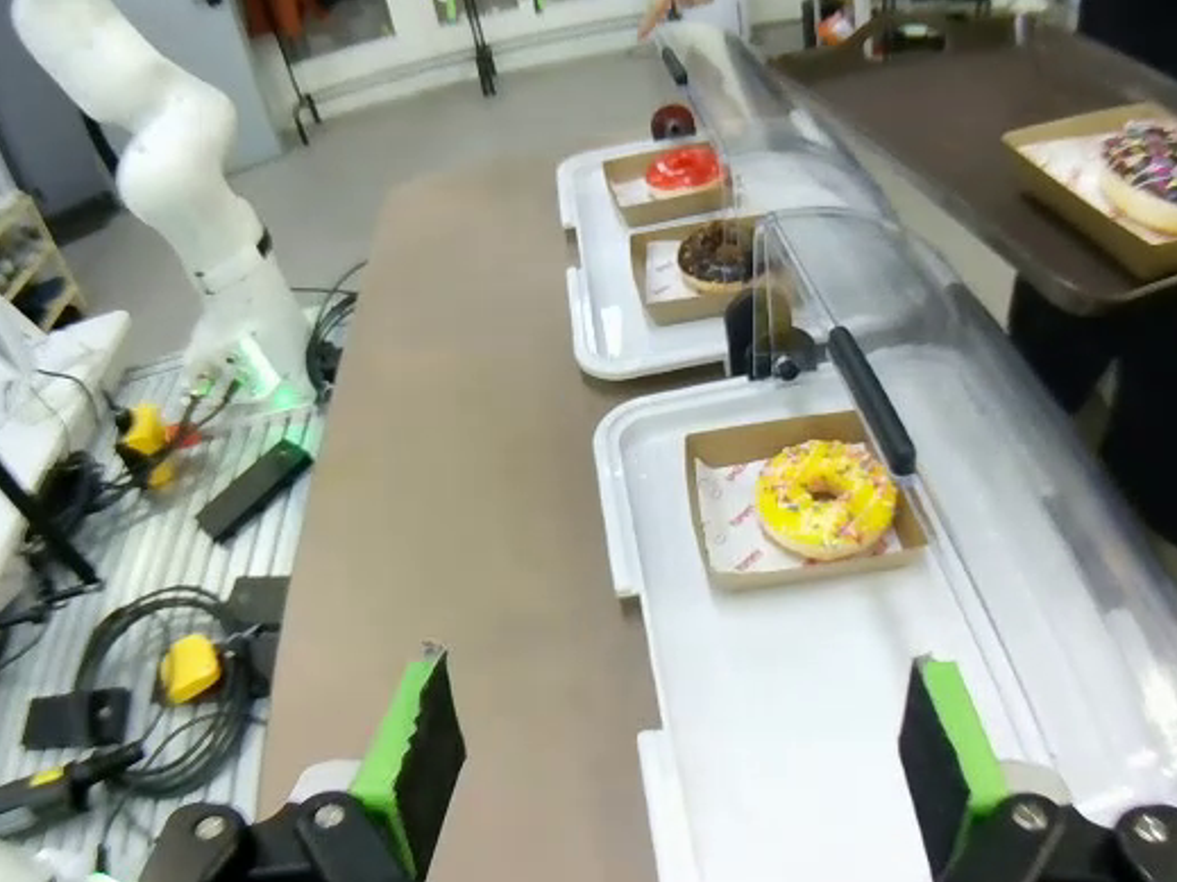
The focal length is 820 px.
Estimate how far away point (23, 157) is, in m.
3.446
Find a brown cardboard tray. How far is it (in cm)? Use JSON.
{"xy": [724, 447], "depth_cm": 59.4}
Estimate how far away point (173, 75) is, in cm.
77.5
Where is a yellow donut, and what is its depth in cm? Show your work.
Position in the image: (826, 495)
Opposite edges: (759, 494), (894, 508)
Size in pixels = sqrt((894 - 759)**2 + (508 - 494)**2) = 136 px
Real size ~ 9.0 cm
Depth = focal length * real size / size in pixels = 820 * 9.0 / 136 = 54.3 cm
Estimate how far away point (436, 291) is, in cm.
85.7
